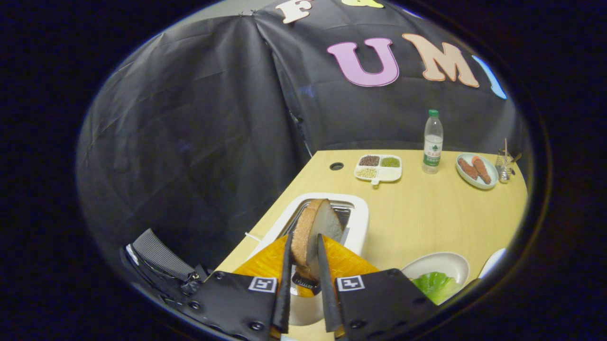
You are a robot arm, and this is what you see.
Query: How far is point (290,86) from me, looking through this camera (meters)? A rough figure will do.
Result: 0.70
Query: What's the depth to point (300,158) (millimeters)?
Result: 897
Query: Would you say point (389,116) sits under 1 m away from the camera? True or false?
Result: True.
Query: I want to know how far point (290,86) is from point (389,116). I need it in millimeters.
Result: 542
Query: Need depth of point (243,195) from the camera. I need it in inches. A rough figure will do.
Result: 27
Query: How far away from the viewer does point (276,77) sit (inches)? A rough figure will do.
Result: 25
